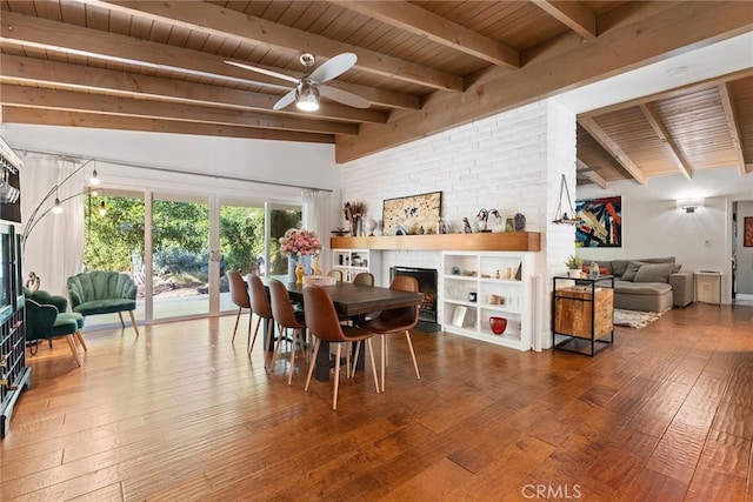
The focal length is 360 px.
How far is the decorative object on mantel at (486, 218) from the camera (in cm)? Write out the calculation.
Endpoints: (475, 218), (501, 218)
Actual span ≈ 32.1 cm
Apparent span = 501 - 475 = 26 px
Distance = focal length × actual span / apparent span = 360 × 32.1 / 26 = 444.5 cm
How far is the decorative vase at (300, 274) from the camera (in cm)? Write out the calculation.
Endpoints: (299, 260), (299, 284)
Actual span ≈ 26.8 cm
Apparent span = 284 - 260 = 24 px
Distance = focal length × actual span / apparent span = 360 × 26.8 / 24 = 402.0 cm
